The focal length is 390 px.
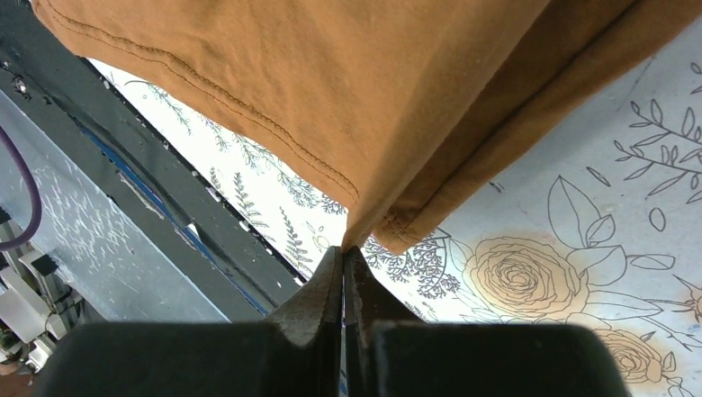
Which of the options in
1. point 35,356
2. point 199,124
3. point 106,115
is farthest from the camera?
point 35,356

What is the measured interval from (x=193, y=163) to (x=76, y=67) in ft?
0.312

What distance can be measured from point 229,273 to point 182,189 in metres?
0.065

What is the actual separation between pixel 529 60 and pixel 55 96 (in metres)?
0.301

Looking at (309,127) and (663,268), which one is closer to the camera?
(663,268)

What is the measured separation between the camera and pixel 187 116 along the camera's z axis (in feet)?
0.642

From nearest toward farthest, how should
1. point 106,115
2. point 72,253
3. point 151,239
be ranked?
point 106,115 → point 151,239 → point 72,253

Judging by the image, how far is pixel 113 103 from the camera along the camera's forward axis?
0.751ft

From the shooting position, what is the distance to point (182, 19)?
0.142 m

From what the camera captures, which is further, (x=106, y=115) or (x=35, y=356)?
(x=35, y=356)

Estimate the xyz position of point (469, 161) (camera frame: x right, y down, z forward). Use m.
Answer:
(0.036, -0.011, 0.121)

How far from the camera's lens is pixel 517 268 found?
138 mm

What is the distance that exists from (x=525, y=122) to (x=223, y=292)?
0.808 feet

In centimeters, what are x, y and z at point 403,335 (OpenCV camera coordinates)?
(0.4, 1.1, 3.3)

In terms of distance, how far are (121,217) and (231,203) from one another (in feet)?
0.516

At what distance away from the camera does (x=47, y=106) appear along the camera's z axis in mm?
275

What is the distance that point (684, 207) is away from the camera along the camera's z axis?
3.93 inches

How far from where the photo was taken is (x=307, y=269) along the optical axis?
21.3cm

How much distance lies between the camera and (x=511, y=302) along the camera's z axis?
0.483ft

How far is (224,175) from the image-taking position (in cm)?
20.7

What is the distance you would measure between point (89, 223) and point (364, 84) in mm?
370

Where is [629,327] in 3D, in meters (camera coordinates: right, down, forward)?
(0.091, 0.042, 0.126)

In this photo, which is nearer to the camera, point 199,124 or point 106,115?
point 199,124
